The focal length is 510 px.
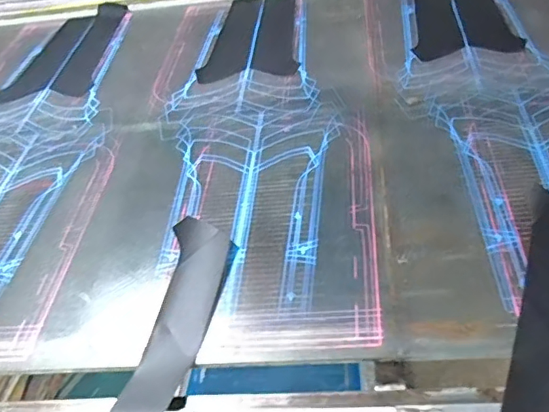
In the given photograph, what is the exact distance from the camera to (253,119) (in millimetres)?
984

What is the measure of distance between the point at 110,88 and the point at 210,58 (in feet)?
0.744

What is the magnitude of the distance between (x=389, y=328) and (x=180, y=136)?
554 millimetres

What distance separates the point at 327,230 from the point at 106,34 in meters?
0.869

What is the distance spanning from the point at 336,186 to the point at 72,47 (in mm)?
831

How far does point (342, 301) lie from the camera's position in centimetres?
68.8

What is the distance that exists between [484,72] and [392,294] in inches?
20.81

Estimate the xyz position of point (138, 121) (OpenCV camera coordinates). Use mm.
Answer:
(-267, -168, 1036)

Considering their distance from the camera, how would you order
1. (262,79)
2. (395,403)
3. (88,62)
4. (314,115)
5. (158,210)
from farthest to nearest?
(88,62) → (262,79) → (314,115) → (158,210) → (395,403)

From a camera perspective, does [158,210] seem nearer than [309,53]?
Yes

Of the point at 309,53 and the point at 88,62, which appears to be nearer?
the point at 309,53

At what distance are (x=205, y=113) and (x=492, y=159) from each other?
1.796 ft

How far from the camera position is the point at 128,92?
3.648 ft

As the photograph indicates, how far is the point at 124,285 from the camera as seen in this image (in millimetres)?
774

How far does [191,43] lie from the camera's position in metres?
1.206

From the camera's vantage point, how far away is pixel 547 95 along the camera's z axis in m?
0.888

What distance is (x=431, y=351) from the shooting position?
62.3cm

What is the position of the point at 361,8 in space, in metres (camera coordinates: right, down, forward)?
(0.212, -0.480, 1.216)

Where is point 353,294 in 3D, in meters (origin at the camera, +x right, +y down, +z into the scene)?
(0.108, 0.120, 0.691)

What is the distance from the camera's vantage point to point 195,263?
0.773m

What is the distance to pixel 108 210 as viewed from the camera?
0.886 metres

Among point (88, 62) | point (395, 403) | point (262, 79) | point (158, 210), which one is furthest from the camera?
point (88, 62)

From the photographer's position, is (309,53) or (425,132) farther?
(309,53)
